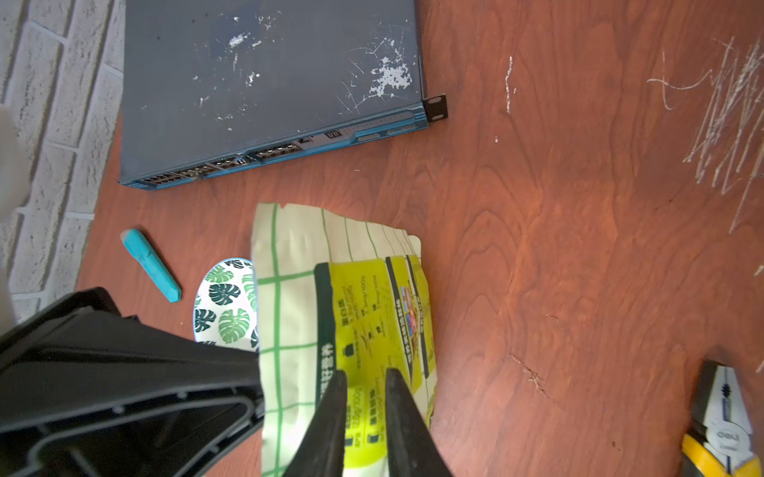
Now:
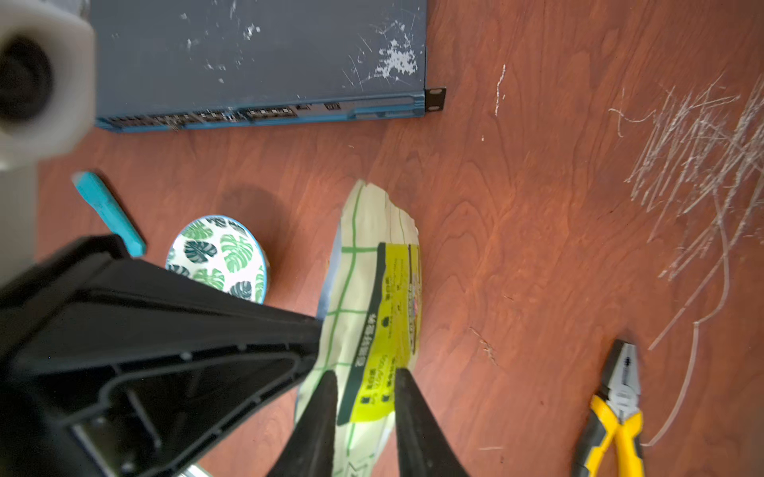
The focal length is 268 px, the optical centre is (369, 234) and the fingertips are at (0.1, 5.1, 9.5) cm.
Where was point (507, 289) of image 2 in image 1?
[549, 306]
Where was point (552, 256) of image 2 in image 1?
[600, 262]
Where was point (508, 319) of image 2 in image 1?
[555, 341]
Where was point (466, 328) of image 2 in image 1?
[504, 355]
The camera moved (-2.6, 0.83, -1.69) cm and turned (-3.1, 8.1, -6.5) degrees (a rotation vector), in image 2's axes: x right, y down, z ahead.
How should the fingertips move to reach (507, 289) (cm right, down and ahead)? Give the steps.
Match in image 1: (549, 306)
Lens distortion: small
Corrected for the turn = (549, 306) rotated by (3.1, -8.1, 6.5) degrees = (489, 302)
Parallax in x = 489 - 507 = -18 px
Pixels from centre = 489 - 369 = 120 px
Depth = (focal length × move right - pixels from centre × move ahead) / parallax = (268 × (-2.6) - 120 × (-1.69)) / (-18) = (-696.8 - (-202.8)) / (-18) = -494 / (-18) = 27.4 cm
Right of the camera ≈ 14.1 cm
Down from the camera ≈ 5.3 cm
From the fingertips = (right, down, depth) - fingertips = (14.1, 5.3, 27.4) - (0.1, 5.1, 9.5) = (14.0, 0.2, 17.9) cm
Is that point where the fingertips would close? no
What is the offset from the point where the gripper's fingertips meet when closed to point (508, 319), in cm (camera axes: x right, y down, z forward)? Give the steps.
Match in image 1: (555, 341)
Lens distortion: small
Corrected for the turn = (555, 341) rotated by (3.1, -8.1, 6.5) degrees = (490, 333)
Parallax in x = 490 - 508 = -18 px
Pixels from centre = 490 - 369 = 121 px
Depth = (focal length × move right - pixels from centre × move ahead) / parallax = (268 × (-2.6) - 121 × (-1.69)) / (-18) = (-696.8 - (-204.49)) / (-18) = -492.31 / (-18) = 27.4 cm
Right of the camera ≈ 14.3 cm
Down from the camera ≈ 8.1 cm
From the fingertips = (right, down, depth) - fingertips = (14.3, 8.1, 27.4) - (0.1, 5.1, 9.5) = (14.2, 3.0, 17.9) cm
Is that point where the fingertips would close? no
